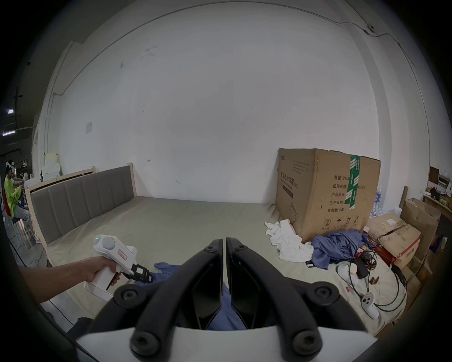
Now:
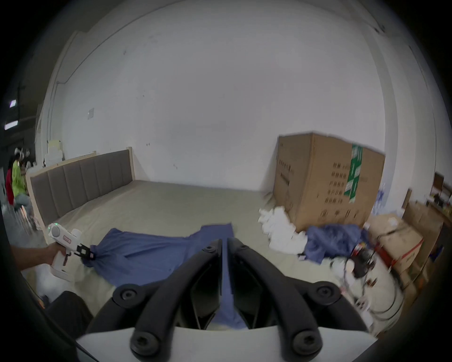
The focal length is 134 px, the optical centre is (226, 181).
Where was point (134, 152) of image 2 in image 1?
[134, 168]
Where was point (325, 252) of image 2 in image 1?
[330, 258]
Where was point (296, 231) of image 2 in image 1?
[303, 241]
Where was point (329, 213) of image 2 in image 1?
[332, 221]
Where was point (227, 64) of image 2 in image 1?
[226, 79]
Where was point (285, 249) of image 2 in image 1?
[294, 258]
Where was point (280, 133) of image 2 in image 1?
[281, 147]
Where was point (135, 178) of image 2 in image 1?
[136, 194]
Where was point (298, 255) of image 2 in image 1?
[306, 263]
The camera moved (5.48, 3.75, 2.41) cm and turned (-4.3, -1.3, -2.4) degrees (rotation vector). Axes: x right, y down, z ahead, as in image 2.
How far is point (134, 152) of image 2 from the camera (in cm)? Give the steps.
In image 1: (134, 168)
Lens distortion: too large to triangulate
Estimated depth ≈ 126.5 cm
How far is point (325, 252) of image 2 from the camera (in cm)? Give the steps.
In image 1: (330, 258)
Lens distortion: too large to triangulate
Estimated depth ≈ 41.6 cm
